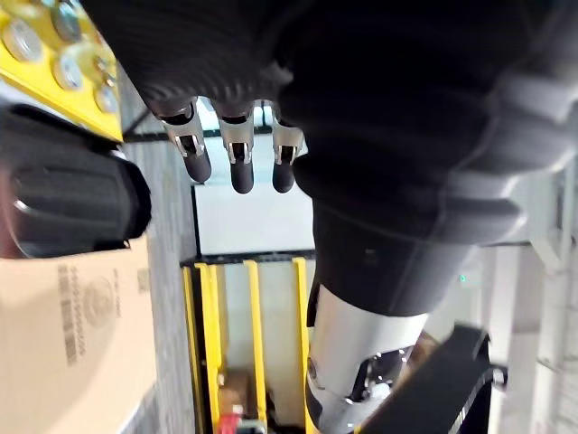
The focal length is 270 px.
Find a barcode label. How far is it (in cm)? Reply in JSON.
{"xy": [63, 271], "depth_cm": 32.6}
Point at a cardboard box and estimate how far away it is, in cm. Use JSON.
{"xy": [79, 366], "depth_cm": 33.8}
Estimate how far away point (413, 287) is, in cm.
8.9
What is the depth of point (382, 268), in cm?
8.4
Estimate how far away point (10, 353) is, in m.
0.249
